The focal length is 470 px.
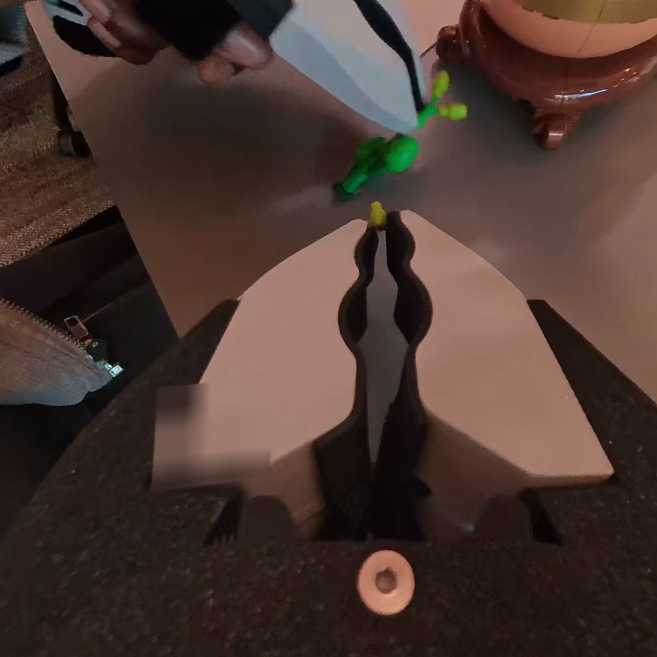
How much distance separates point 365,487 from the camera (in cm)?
14.9

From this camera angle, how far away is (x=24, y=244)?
1.076 metres

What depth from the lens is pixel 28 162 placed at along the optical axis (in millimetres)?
1145

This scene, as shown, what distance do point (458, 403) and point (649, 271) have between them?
0.120 meters

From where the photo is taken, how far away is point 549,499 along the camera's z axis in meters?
0.062

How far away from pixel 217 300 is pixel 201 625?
0.131 metres

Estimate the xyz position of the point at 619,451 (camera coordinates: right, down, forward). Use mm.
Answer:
(42, 17, 65)

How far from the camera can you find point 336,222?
0.571 ft

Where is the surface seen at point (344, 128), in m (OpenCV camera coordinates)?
(0.007, -0.085, 0.185)

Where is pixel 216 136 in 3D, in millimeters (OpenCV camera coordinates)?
(-46, -83, 195)

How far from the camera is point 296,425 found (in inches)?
2.91

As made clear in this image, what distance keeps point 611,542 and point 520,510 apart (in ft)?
0.036

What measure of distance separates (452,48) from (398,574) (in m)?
0.188

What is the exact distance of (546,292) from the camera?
0.152m

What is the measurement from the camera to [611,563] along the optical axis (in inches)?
2.18

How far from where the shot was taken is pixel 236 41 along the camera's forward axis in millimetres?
135
